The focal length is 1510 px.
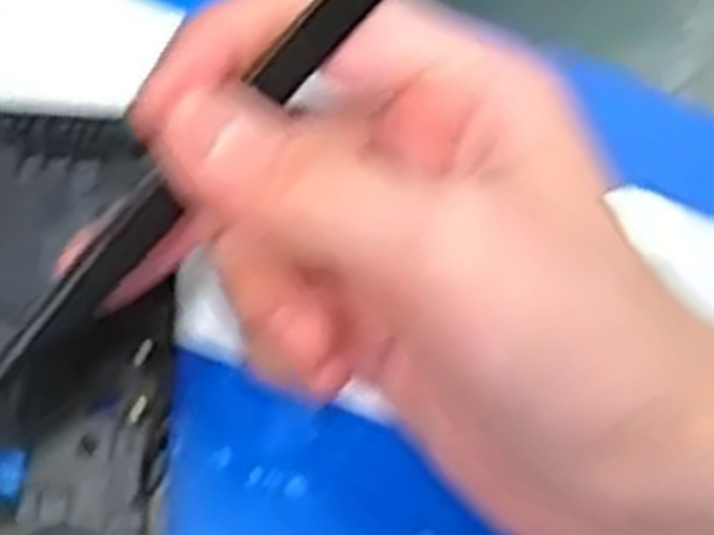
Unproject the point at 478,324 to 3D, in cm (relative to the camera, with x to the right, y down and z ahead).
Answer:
(1.8, 0.8, 22.1)

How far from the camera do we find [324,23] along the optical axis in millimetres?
248

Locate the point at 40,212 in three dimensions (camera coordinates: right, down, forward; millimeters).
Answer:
(-59, -10, 279)

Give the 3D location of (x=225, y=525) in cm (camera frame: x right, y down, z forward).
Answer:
(-2.3, 4.5, 26.2)

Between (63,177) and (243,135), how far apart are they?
0.211 feet

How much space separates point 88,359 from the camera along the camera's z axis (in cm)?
26.4

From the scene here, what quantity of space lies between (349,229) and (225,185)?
2.1cm

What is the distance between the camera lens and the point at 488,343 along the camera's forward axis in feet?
0.727

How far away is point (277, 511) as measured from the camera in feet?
0.870

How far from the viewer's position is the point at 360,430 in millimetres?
274

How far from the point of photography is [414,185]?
22.3 cm

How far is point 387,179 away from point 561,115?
0.038m

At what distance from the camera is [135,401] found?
262 millimetres

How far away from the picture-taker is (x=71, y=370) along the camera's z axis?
0.863ft

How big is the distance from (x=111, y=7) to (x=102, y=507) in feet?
0.346

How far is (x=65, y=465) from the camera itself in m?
0.258

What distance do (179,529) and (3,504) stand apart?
0.031 m
